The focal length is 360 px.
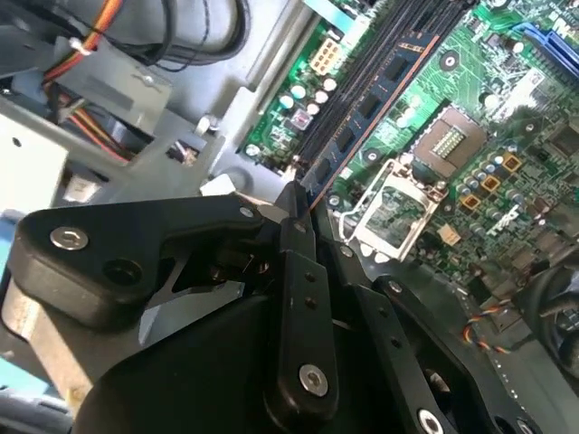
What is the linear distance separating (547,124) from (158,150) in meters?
0.252

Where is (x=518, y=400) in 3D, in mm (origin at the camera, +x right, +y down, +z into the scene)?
(154, 124, 237)

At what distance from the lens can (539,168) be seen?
25.5 centimetres

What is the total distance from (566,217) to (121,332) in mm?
316

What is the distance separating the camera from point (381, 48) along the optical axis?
0.214m

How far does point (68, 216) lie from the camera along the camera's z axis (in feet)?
0.240

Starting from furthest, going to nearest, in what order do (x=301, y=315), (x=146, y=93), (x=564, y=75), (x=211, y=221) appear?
(x=564, y=75) → (x=146, y=93) → (x=211, y=221) → (x=301, y=315)

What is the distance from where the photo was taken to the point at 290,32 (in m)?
0.226

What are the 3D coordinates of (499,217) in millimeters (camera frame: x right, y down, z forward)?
(159, 1, 267)

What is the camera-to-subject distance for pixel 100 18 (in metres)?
0.171

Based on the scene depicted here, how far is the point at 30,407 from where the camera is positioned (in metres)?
0.163

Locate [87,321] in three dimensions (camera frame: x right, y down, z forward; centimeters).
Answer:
(-3.7, 1.9, 6.5)

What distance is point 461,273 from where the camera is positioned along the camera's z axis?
306mm

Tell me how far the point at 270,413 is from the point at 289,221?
2.82 inches

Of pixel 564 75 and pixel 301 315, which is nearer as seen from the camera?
pixel 301 315

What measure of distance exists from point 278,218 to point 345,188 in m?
0.148

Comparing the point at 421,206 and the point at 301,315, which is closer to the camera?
the point at 301,315

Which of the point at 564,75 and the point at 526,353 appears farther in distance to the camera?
the point at 526,353

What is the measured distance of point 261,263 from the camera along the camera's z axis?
112 mm

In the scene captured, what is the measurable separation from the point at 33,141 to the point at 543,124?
284mm

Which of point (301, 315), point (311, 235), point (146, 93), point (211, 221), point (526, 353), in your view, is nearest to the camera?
point (301, 315)

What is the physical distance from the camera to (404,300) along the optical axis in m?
0.110

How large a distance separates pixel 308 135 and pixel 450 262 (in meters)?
0.166
